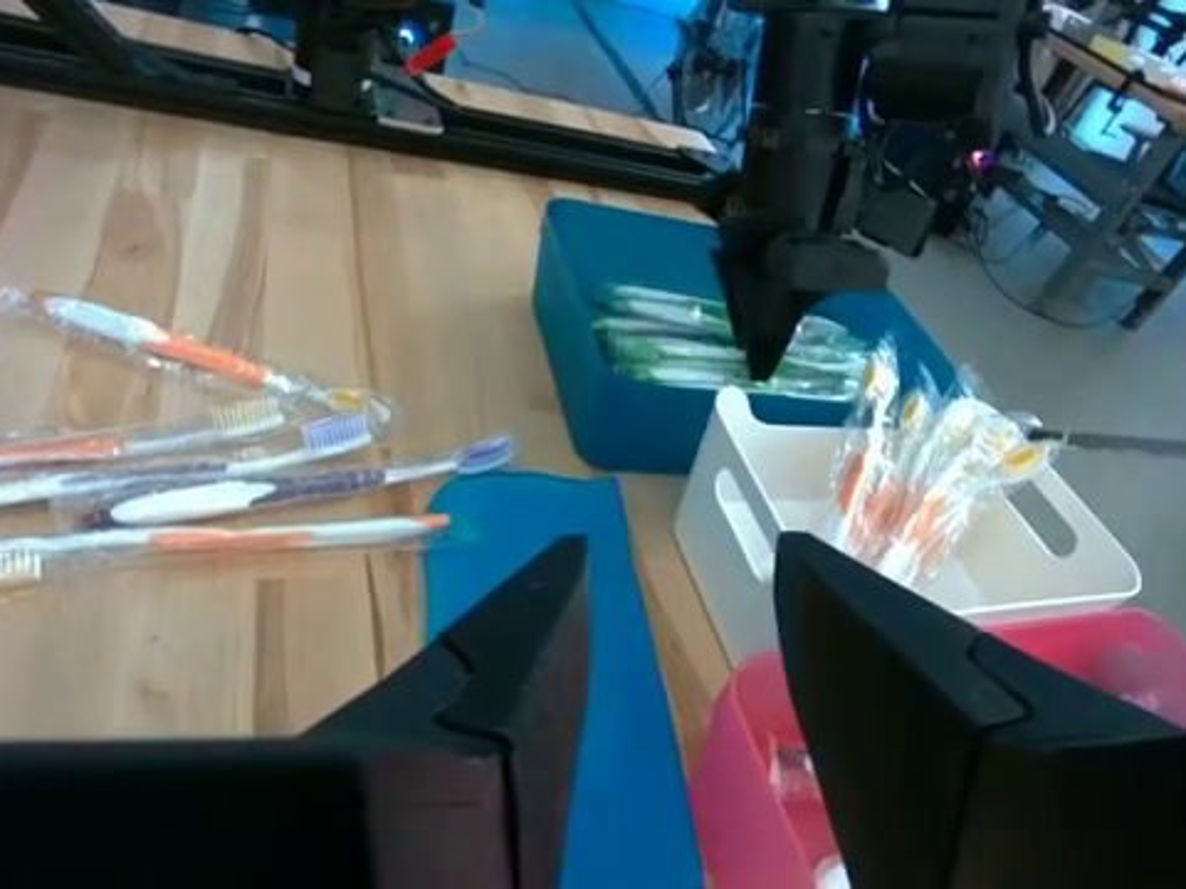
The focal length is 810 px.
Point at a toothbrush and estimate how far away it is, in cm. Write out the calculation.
Location: (240, 495)
Opposite edges: (82, 520), (513, 450)
Apparent span = √((513 - 82)² + (520 - 450)²) = 437 px
True span ≈ 18.6 cm
Distance = focal length × true span / apparent span = 810 × 18.6 / 437 = 34.5 cm
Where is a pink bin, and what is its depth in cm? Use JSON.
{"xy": [767, 840], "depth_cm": 25.5}
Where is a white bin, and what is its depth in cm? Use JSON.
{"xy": [757, 495], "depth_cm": 34.3}
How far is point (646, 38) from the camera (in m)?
3.778
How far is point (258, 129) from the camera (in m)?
0.595
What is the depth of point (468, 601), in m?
0.345
